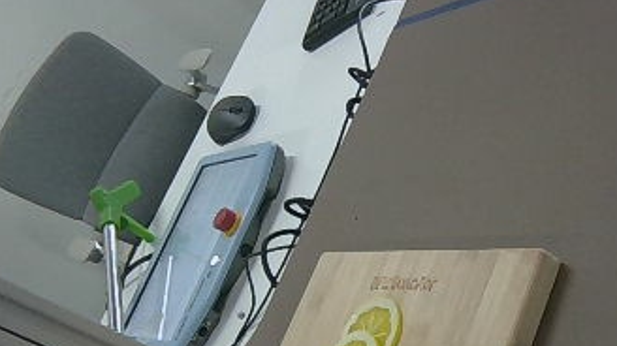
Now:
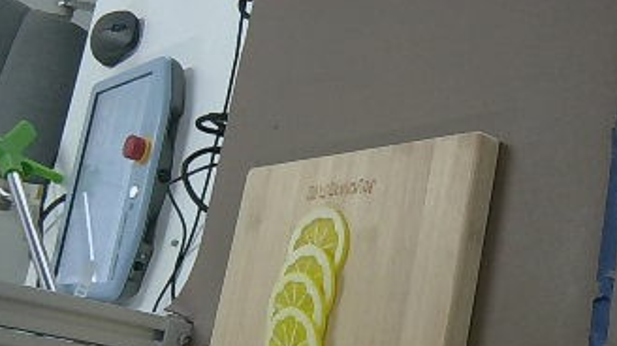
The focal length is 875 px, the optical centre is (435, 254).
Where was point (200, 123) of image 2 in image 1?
[288, 205]
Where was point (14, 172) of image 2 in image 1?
[111, 224]
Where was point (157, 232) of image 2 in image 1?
[227, 302]
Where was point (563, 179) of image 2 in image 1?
[614, 307]
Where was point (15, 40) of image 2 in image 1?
[142, 109]
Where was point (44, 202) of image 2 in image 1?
[131, 258]
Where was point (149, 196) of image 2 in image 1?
[228, 267]
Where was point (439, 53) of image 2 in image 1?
[519, 173]
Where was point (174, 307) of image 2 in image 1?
out of view
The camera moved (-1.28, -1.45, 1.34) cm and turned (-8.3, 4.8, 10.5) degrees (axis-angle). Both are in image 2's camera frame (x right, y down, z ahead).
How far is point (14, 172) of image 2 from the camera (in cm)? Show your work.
Same point in image 1: (111, 224)
Lens distortion: small
Corrected for the turn = (111, 224) rotated by (8.3, -4.8, -10.5) degrees = (9, 163)
Parallax in y = 163 - 172 = -9 px, too small to triangulate
Depth: about 116.7 cm
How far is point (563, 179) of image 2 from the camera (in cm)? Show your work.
Same point in image 1: (614, 307)
Lens distortion: small
Corrected for the turn = (614, 307) rotated by (8.3, -4.8, -10.5) degrees = (535, 154)
Parallax in x = 535 - 563 = -28 px
Pixels from centre = 535 - 435 = 100 px
Depth = (focal length * move right - pixels from centre * move ahead) / parallax = (875 * (-1.28) - 100 * 1.34) / (-28) = (-1120 - 134) / (-28) = -1254 / (-28) = 44.8 cm
